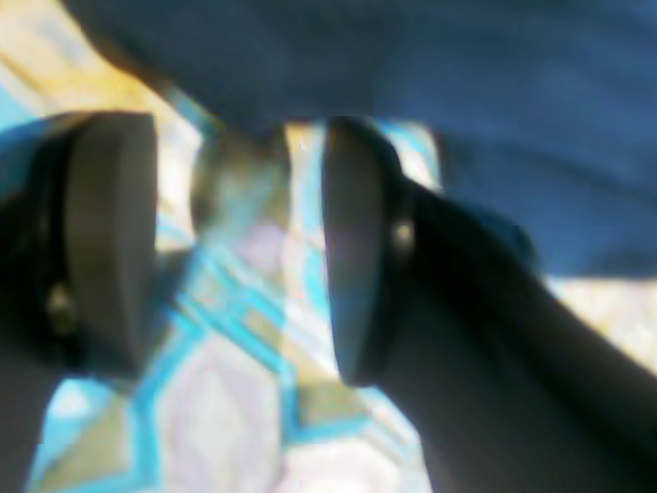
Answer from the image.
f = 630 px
Question: Which is nearest the camera out of point 137,87 and point 392,416? Reply in plain English.
Answer: Looks like point 137,87.

Question: Point 272,375 nearer to the lens than point 509,478?
Answer: No

Question: What distance is point 326,336 from the camera at? Reply in plain English.
Answer: Approximately 5.4 inches.

